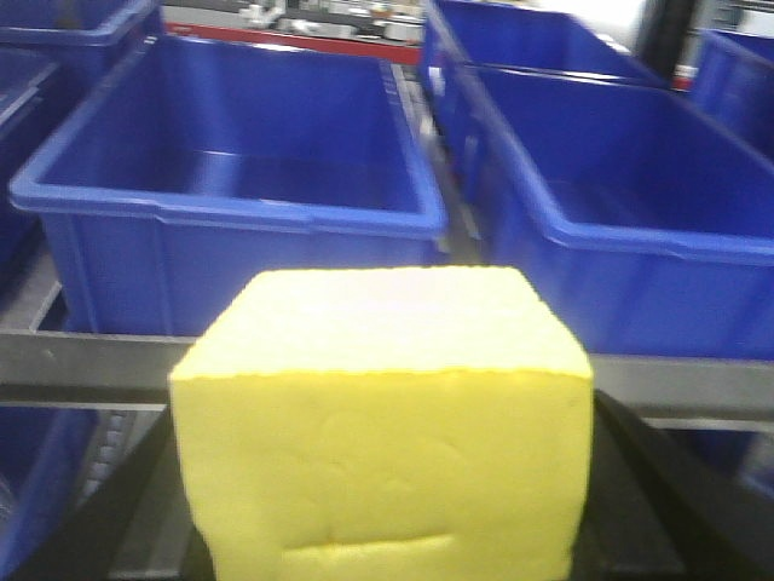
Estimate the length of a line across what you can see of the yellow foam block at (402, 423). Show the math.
Actual size ≈ 5.8 cm
Endpoints: (174, 423), (593, 423)
Size in pixels = 593 - 174 = 419 px
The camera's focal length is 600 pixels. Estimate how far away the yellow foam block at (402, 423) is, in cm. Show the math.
Depth = focal length · actual size / size in pixels = 600 · 5.8 / 419 = 8.3 cm
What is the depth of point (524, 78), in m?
0.930
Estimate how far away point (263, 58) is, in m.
0.884
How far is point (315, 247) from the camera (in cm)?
52.4
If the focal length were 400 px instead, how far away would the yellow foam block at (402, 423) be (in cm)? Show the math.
Depth = focal length · actual size / size in pixels = 400 · 5.8 / 419 = 5.5 cm
